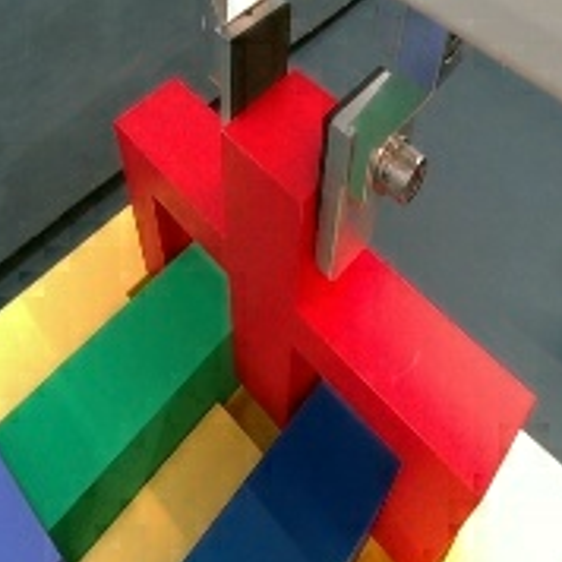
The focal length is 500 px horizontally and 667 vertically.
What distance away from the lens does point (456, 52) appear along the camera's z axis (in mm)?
97

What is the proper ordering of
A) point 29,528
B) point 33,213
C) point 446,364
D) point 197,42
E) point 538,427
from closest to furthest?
1. point 29,528
2. point 446,364
3. point 538,427
4. point 33,213
5. point 197,42

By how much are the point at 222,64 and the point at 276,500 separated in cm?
9.7

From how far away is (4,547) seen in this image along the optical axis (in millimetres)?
101

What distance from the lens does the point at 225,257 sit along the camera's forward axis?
0.537ft

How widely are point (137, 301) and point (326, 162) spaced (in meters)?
0.105

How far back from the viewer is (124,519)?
0.178 metres

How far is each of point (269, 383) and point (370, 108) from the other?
0.321 ft

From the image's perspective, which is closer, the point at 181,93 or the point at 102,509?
the point at 102,509

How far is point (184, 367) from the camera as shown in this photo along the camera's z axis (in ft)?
0.587

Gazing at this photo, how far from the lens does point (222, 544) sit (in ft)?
0.476

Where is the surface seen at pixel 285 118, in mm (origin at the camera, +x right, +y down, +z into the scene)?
(1, -33, 136)

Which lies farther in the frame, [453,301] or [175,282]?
[453,301]

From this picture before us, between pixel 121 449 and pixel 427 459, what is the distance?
98 mm

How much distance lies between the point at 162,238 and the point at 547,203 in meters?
0.283

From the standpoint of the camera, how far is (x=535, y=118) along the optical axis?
41.0cm

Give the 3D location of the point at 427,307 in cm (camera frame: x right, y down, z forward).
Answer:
(4.3, 0.6, 14.8)

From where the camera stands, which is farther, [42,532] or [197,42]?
[197,42]

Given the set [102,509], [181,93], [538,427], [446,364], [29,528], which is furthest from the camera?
[538,427]

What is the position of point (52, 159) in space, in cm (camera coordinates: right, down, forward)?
(-14.7, -5.8, 31.2)

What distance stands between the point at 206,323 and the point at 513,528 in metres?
0.129

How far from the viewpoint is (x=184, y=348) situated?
18.3cm

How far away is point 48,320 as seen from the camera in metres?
0.220
